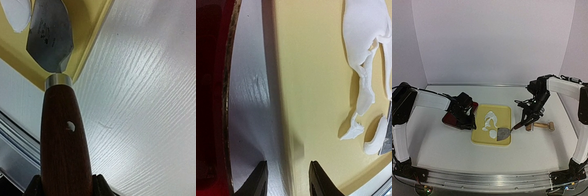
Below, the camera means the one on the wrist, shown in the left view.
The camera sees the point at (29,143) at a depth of 33.3 cm.
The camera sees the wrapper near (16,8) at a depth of 16.8 cm.
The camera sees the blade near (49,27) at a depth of 14.8 cm.
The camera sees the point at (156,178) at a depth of 23.5 cm.
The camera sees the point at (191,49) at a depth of 13.0 cm.
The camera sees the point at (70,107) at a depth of 10.1 cm.
